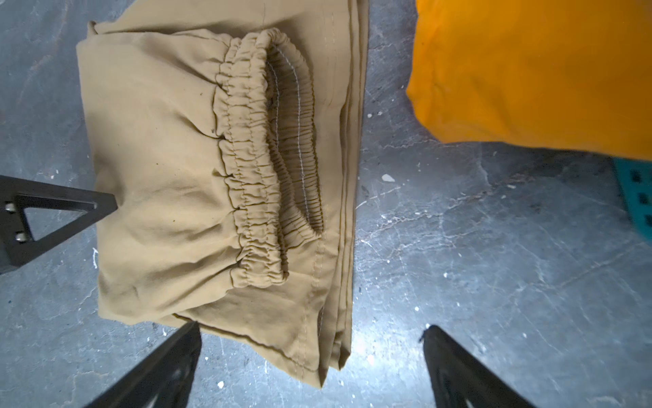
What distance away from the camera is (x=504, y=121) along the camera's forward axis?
3.95 inches

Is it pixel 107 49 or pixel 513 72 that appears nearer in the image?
pixel 513 72

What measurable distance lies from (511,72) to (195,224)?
211 millimetres

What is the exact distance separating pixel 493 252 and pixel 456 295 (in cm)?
3.6

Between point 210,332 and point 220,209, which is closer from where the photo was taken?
point 220,209

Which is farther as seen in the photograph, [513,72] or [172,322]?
[172,322]

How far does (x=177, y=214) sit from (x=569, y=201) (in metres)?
0.270

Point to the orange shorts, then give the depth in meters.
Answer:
(529, 70), 0.090 meters

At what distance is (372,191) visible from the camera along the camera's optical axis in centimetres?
17.4

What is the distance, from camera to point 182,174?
0.186m

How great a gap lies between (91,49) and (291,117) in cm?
19.1

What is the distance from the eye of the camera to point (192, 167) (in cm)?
18.2

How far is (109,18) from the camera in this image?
0.272 metres

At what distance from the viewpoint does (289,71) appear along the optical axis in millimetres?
170

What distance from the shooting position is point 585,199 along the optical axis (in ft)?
0.438

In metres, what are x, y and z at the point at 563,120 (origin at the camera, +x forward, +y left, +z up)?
(0.081, -0.089, 0.028)

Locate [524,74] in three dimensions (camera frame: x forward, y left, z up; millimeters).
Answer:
(91, -84, 48)

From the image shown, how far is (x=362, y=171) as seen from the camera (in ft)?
0.578
